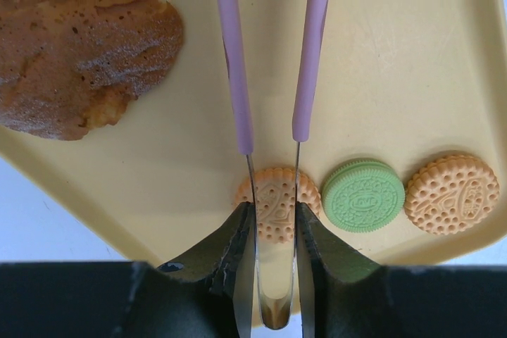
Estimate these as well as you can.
How far off are the gripper fingertips from the green macaron at pixel <363, 195>? Give it in centimetres. Round it.

5 centimetres

In which lateral direction, left or right, does the brown cake sit relative to the gripper?

left

How far forward is the orange macaron at pixel <274, 197>, measured from the fingertips along where the gripper points? Give it in centimetres. Round it.

1 centimetre

Approach-axis distance from fingertips to the tray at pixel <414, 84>, please. Give it in centimetres. Round it.

4 centimetres

